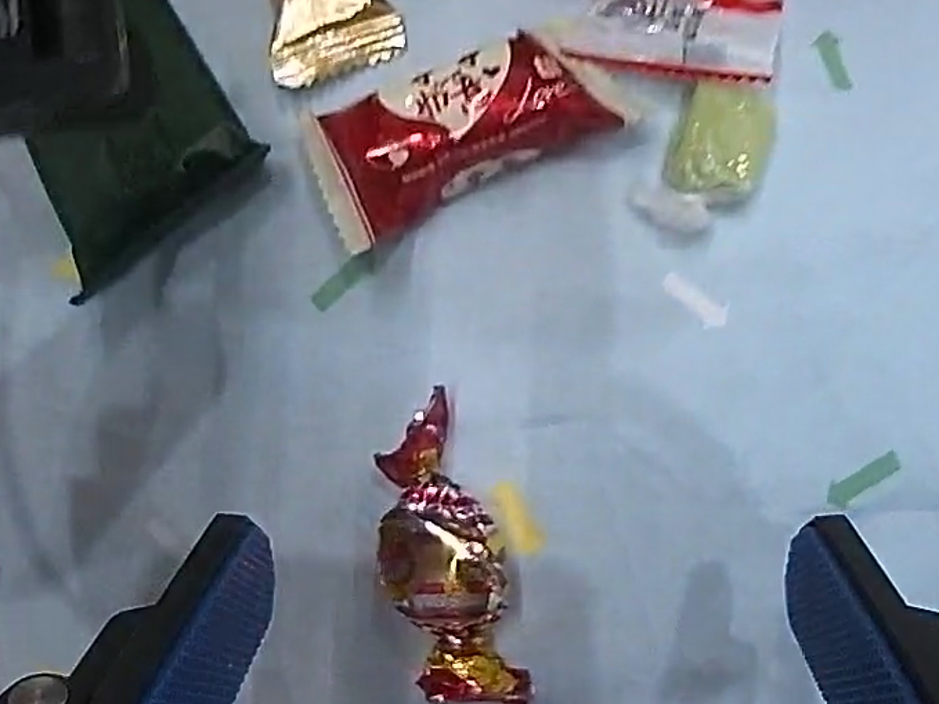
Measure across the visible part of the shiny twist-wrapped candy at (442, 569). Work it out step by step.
Real size ~ 2.2 cm
Opposite edges: (385, 591), (503, 547)
Size in pixels = sqrt((503 - 385)**2 + (591 - 547)**2) = 126 px
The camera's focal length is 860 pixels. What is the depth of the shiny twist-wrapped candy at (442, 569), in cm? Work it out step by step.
Distance from the camera = focal length * real size / size in pixels = 860 * 2.2 / 126 = 15.0 cm
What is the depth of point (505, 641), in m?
0.153
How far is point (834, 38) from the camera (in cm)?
17.7
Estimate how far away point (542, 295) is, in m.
0.168
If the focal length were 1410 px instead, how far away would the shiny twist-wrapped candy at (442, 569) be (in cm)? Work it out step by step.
Distance from the camera = focal length * real size / size in pixels = 1410 * 2.2 / 126 = 24.6 cm
